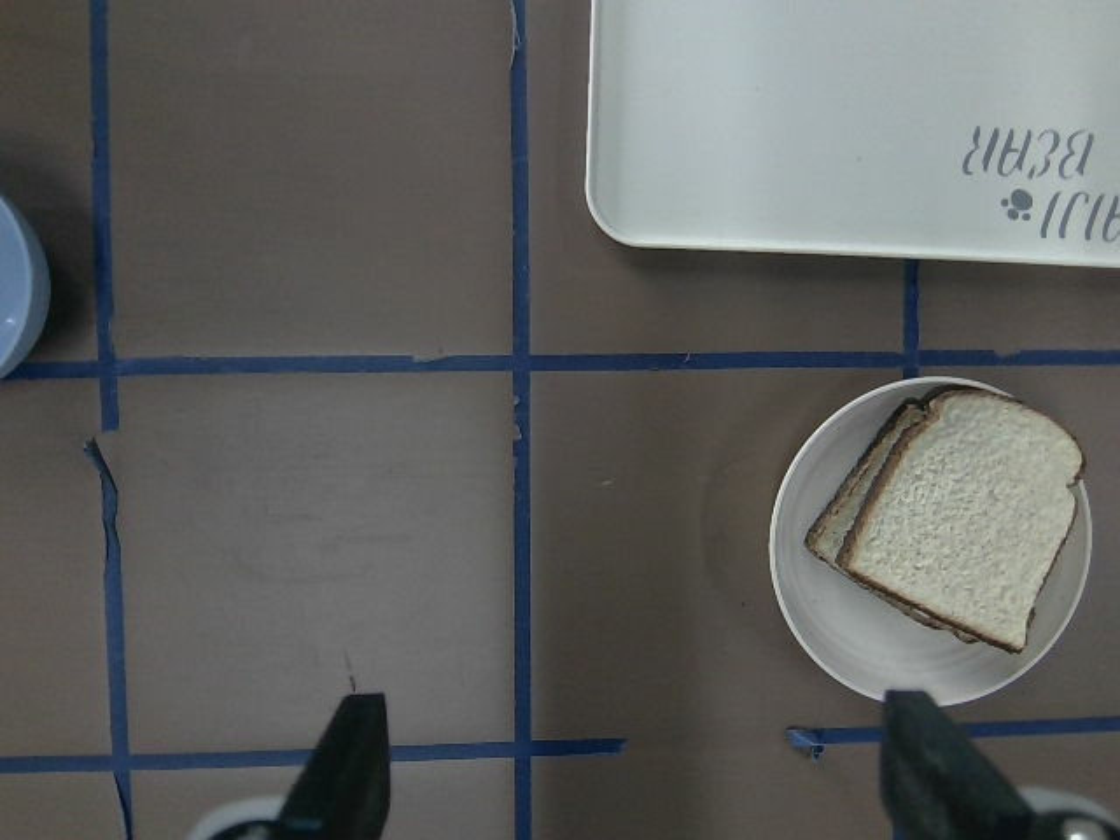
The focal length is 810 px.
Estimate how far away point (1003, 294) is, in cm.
50.3
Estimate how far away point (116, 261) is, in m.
0.467
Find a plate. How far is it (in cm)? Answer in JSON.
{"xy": [858, 637], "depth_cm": 50.3}
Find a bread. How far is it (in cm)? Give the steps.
Location: (951, 517)
Endpoints: (906, 613), (995, 395)
Size in the image = √((995 - 906)² + (613 - 395)²) = 235 px
True size ≈ 13.9 cm
Distance from the camera = focal length × true size / size in the image = 810 × 13.9 / 235 = 47.9 cm
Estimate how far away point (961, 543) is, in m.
0.470
